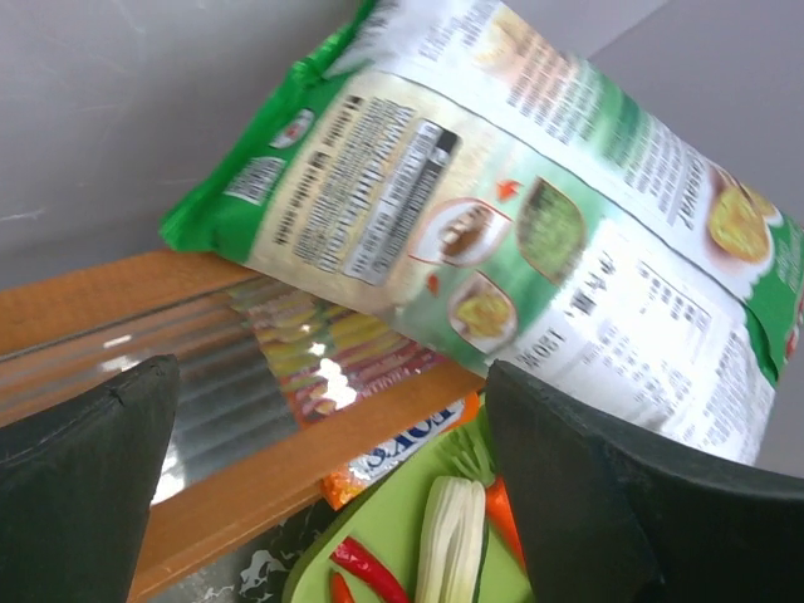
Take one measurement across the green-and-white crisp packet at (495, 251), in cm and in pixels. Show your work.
Actual span ≈ 11.9 cm
Endpoints: (452, 358), (576, 58)
Apparent span = √((576 - 452)² + (358 - 58)²) = 325 px
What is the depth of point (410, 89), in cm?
18.3
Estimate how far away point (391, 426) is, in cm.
23.0
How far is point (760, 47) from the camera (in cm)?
37.9
